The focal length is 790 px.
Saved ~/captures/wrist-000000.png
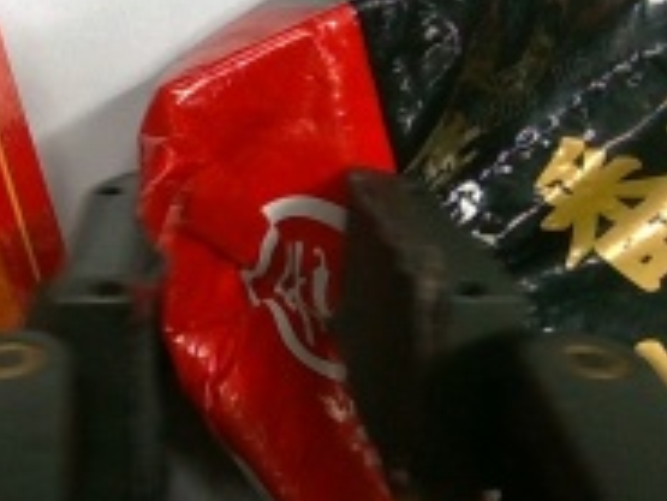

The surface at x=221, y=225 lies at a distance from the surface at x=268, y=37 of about twenty-one millimetres.
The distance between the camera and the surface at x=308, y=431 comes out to eighty-two millimetres.
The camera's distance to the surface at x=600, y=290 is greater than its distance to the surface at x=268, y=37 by thirty-one millimetres.
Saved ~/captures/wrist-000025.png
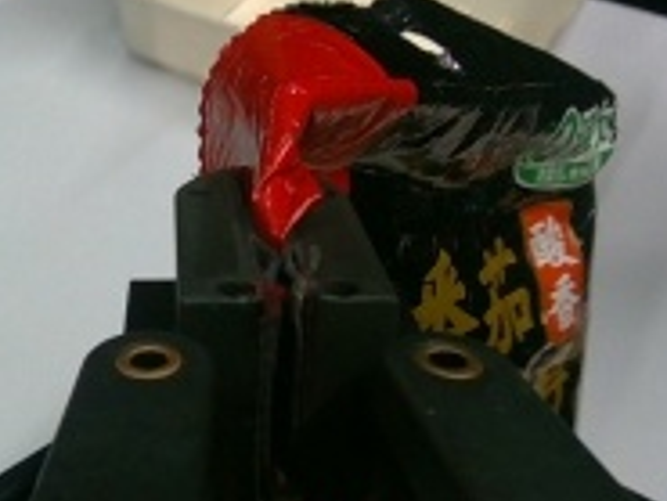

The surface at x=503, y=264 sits one hundred twenty-seven millimetres from the camera.
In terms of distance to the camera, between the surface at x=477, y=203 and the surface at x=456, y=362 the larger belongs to the surface at x=477, y=203.
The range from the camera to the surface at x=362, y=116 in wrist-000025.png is one hundred five millimetres.
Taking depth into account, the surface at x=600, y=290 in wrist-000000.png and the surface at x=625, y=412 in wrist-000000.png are fifty-one millimetres apart.
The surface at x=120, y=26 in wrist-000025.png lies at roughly four hundred sixteen millimetres from the camera.
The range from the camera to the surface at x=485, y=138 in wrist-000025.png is one hundred twenty-three millimetres.
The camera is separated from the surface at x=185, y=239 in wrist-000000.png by eighty-one millimetres.
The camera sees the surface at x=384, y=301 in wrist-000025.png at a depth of seventy-six millimetres.
